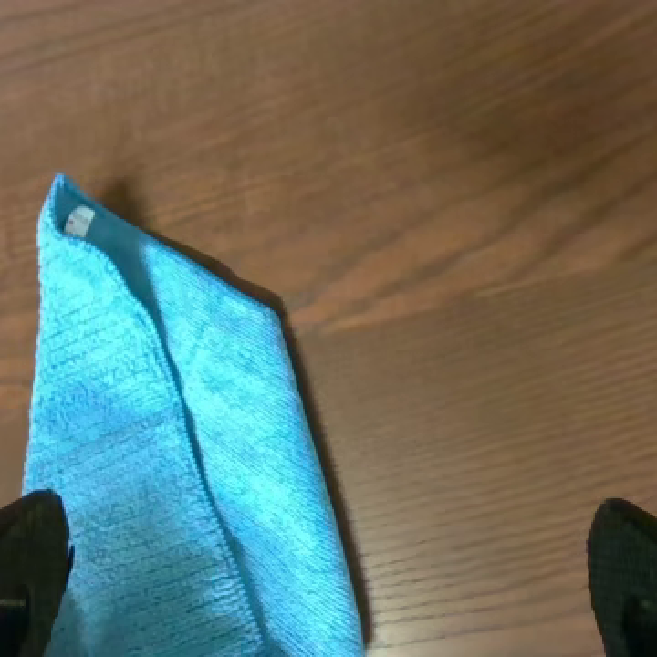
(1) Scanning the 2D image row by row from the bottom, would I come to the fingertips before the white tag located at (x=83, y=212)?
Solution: Yes.
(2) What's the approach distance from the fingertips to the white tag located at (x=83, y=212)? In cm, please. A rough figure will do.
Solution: Roughly 22 cm.
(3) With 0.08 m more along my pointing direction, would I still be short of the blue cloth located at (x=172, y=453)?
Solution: Yes.
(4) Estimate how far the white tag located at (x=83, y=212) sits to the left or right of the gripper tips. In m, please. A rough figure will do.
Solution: 0.12 m to the left, more or less.
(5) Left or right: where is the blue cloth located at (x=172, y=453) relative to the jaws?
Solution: That's left.
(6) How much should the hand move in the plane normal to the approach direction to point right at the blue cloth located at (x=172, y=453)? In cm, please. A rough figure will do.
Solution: Move 8 cm to the left and 11 cm down.
